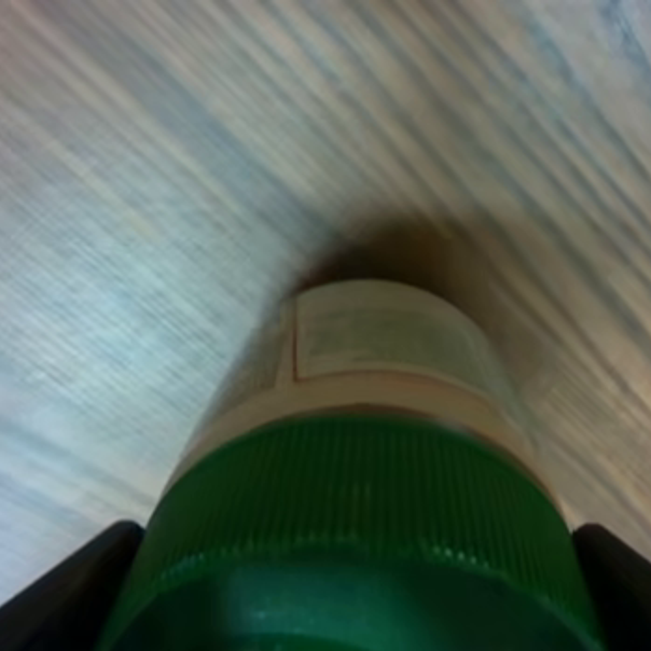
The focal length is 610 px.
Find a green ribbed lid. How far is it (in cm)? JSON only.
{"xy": [359, 543], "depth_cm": 6.3}
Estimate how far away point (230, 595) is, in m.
0.07
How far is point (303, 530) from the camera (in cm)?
6.4
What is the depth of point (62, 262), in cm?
14.7
